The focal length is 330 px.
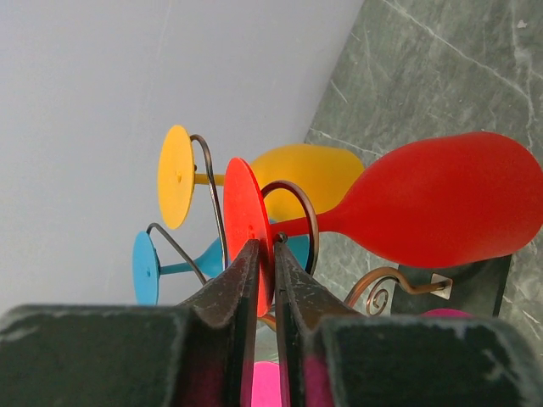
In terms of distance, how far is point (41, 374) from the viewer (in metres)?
0.03

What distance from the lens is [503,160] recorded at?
17.4 centimetres

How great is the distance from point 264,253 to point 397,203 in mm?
73

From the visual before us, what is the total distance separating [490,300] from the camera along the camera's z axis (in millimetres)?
359

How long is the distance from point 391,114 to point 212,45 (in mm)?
276

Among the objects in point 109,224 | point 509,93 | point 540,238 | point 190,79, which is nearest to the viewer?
point 540,238

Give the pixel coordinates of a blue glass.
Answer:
[146, 268]

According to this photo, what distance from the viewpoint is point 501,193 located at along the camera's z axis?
16.3 cm

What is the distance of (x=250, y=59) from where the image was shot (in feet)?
1.66

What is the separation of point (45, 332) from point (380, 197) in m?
0.16

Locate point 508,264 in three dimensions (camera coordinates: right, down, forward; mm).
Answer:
(260, 64, 359)

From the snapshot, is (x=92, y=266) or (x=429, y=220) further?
(x=92, y=266)

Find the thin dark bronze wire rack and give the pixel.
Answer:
(296, 193)

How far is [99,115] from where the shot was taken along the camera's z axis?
0.44 meters

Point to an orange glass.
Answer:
(302,173)

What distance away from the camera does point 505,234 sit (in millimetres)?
168

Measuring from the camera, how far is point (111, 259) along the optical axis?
1.899 feet

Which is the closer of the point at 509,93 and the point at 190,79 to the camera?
the point at 509,93

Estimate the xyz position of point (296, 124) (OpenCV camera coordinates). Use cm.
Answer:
(4.8, -15.1, 61.5)

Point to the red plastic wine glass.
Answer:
[433, 199]

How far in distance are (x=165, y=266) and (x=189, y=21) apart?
325 mm
